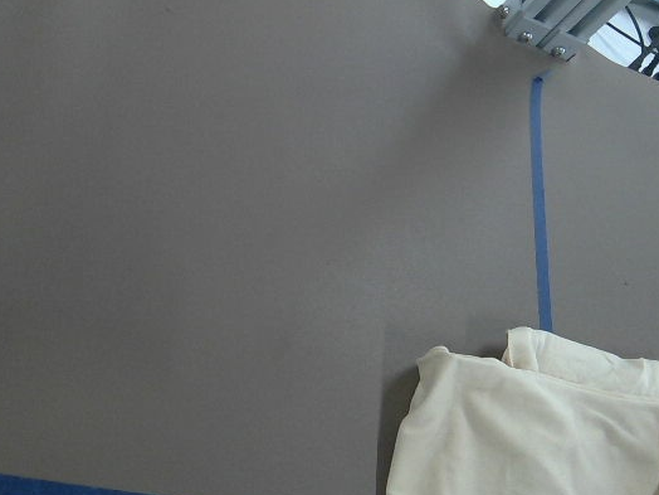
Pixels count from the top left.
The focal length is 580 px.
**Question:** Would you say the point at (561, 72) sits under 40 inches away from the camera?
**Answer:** Yes

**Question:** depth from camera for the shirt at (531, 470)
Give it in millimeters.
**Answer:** Around 336 millimeters

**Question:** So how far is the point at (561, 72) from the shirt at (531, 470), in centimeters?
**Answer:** Around 32.2 centimeters

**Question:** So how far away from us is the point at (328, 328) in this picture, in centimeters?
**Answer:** Around 32.6 centimeters

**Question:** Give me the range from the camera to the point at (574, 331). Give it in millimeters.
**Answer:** Around 395 millimeters

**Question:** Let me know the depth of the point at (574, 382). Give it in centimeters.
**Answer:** Around 37.3 centimeters

